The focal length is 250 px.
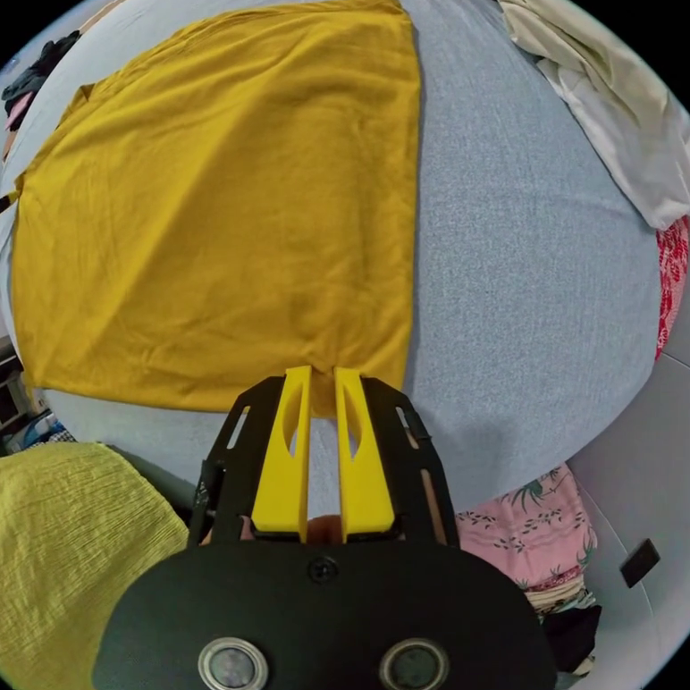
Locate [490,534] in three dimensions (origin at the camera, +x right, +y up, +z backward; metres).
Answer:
(0.577, -0.691, -0.678)

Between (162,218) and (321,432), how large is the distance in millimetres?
268

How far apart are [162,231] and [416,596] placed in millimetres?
291

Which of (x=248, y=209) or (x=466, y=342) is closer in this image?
(x=248, y=209)

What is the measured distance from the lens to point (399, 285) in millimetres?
191

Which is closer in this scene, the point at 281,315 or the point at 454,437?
the point at 281,315

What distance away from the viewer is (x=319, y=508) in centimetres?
28.2

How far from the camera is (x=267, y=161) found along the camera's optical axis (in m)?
0.168

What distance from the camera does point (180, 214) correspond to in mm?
181

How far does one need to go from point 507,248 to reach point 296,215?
0.600ft

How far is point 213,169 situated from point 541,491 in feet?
4.331

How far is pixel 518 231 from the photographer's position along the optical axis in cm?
18.7

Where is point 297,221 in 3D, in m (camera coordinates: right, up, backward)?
(-0.036, 0.098, -0.182)

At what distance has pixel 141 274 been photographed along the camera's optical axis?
0.644ft

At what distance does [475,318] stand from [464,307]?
15 mm

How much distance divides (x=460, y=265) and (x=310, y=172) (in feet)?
0.472

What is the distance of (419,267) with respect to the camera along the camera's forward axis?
0.204 m

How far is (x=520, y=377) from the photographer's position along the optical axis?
22.1cm

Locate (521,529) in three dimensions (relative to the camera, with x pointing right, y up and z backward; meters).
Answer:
(0.678, -0.646, -0.619)

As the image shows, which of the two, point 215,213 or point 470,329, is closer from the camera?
point 215,213

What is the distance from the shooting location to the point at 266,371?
221 mm
